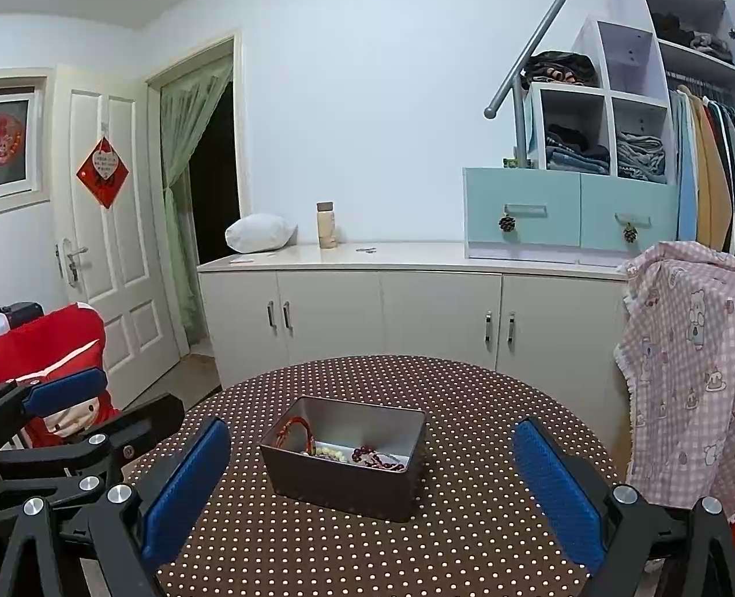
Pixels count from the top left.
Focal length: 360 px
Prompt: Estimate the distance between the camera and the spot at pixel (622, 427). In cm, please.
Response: 95.1 centimetres

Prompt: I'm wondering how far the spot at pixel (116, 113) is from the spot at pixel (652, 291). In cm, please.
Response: 260.8 centimetres

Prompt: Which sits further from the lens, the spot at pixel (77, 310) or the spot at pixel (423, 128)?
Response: the spot at pixel (423, 128)

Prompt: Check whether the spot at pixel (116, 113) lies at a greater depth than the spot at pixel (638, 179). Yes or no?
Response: yes

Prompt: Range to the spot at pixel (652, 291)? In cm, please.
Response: 77.1 centimetres

